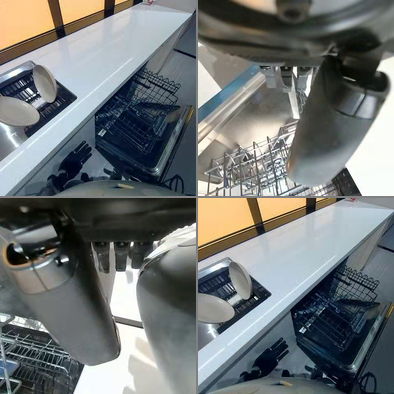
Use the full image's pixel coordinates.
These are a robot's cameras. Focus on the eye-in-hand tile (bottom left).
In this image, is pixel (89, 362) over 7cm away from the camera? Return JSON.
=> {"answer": true}
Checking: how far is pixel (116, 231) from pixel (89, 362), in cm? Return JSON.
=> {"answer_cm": 8.7}
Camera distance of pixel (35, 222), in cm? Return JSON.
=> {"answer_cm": 4.1}
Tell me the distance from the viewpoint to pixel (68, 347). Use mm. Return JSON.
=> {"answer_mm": 89}
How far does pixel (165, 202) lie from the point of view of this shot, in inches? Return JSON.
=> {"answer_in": 1.6}
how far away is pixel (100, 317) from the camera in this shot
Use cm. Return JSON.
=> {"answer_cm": 7.0}
